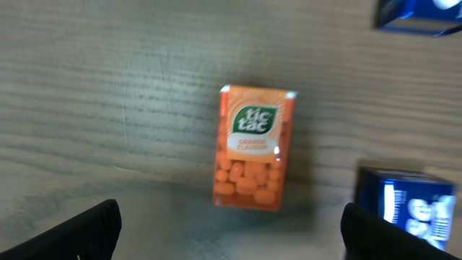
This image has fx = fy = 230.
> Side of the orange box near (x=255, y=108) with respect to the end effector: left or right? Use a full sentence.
From the hand's current position, the orange box near (x=255, y=108) is to the right.
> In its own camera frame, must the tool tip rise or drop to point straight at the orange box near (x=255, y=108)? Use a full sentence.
In image space, the end effector points at the orange box near (x=255, y=108) after moving up.
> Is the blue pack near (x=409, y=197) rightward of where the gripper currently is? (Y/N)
Y
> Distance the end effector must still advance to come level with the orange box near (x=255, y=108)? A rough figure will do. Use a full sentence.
Along where the gripper points, the separation between its tips and the orange box near (x=255, y=108) is 3 cm.
